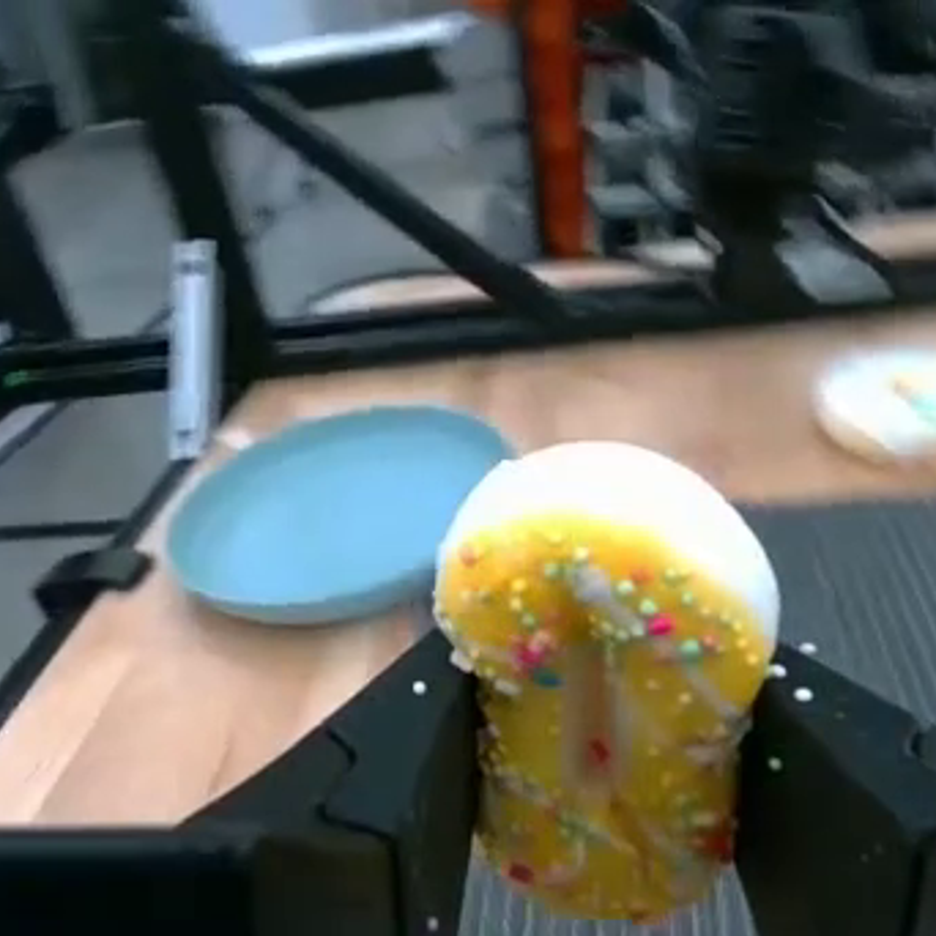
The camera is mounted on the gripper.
[INFO] camera-to-yellow-iced donut near x=606, y=592 distance: 8 cm
[INFO] the yellow-iced donut near x=606, y=592 - width: 3 cm
